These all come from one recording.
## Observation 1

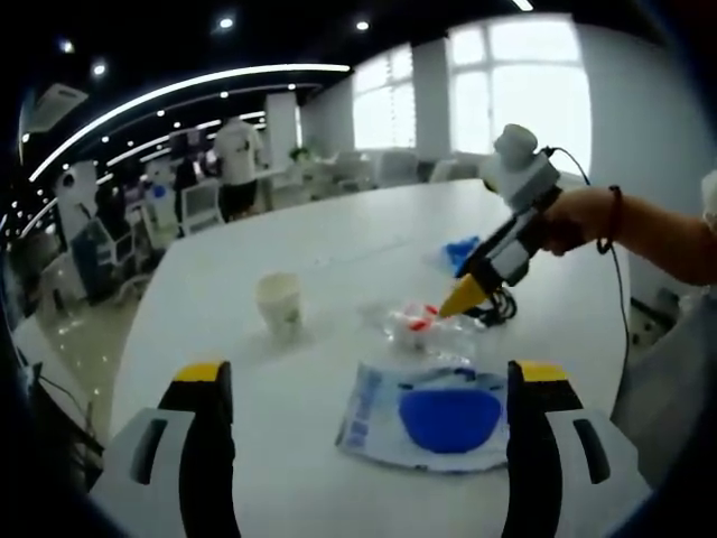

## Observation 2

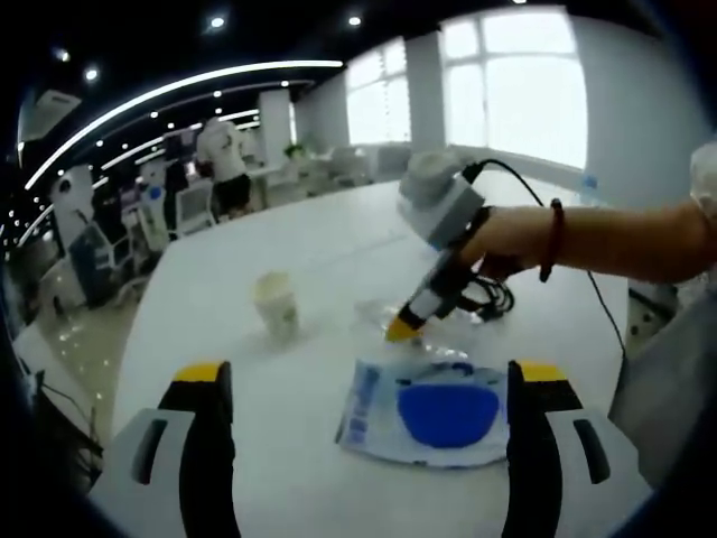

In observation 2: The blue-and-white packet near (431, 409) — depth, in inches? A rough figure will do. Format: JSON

{"value_in": 8}

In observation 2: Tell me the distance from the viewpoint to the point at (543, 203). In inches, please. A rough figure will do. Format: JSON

{"value_in": 35}

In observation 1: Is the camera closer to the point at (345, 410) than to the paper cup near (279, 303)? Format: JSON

{"value": true}

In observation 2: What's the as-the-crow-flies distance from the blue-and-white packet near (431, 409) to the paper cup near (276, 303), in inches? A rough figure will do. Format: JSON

{"value_in": 9}

